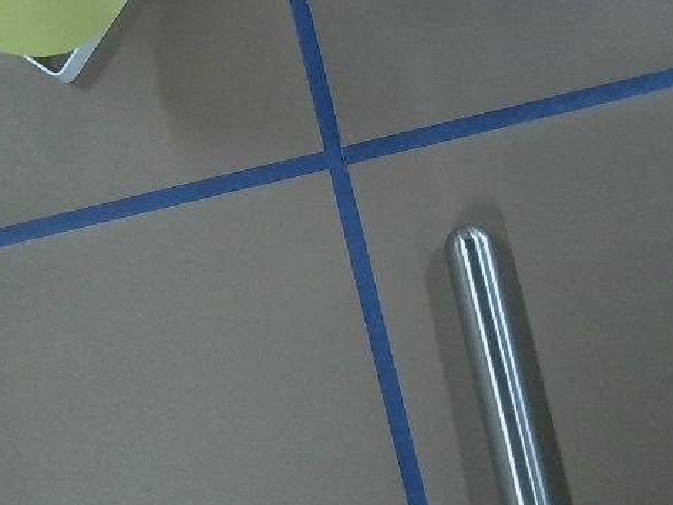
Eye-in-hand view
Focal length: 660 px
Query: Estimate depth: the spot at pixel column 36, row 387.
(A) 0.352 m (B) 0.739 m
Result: A
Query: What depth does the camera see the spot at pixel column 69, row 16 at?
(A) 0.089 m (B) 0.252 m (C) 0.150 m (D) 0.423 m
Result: B
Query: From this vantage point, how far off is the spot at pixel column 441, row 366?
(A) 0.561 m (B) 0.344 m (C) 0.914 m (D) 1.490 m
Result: B
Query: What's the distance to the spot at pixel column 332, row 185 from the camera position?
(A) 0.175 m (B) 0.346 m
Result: B
